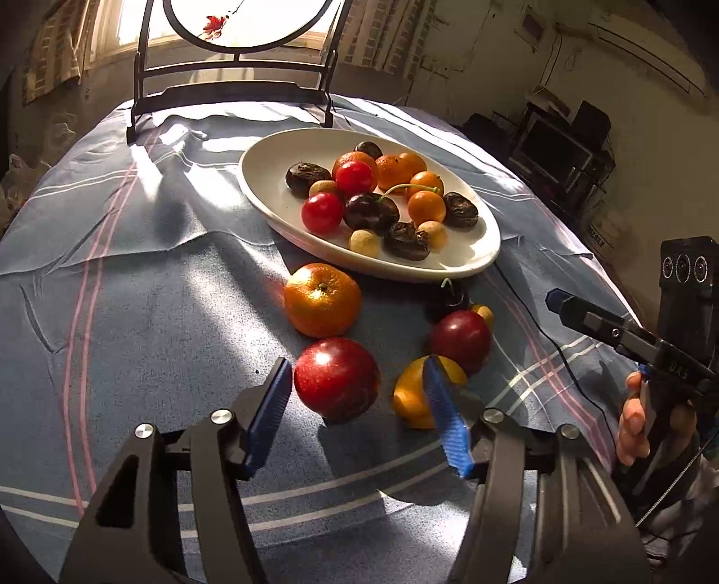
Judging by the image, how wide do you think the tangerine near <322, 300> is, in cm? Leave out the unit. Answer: 4.3
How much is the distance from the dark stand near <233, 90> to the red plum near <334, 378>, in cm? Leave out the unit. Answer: 50.1
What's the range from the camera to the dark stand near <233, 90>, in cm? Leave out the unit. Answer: 34.8
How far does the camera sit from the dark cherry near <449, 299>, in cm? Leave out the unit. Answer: 17.6
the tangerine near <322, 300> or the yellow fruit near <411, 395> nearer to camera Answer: yellow fruit
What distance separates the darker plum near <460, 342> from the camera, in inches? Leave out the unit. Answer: 5.6
